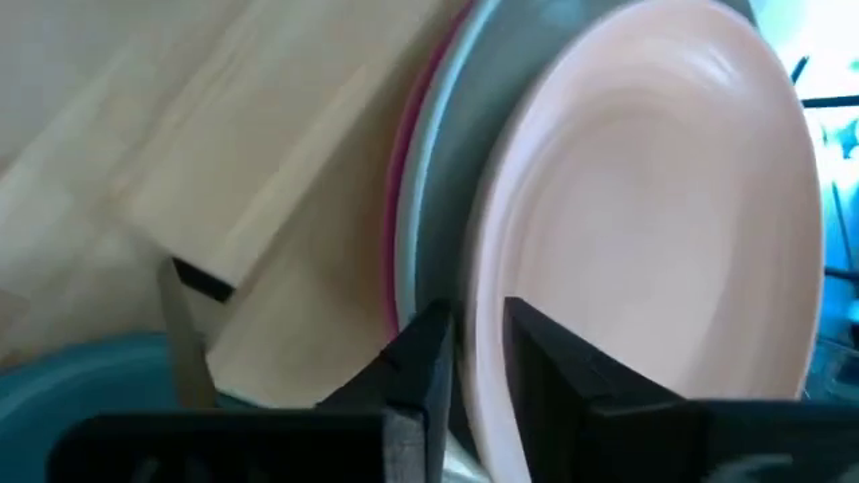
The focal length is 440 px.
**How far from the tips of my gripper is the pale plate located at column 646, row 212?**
9.0 centimetres

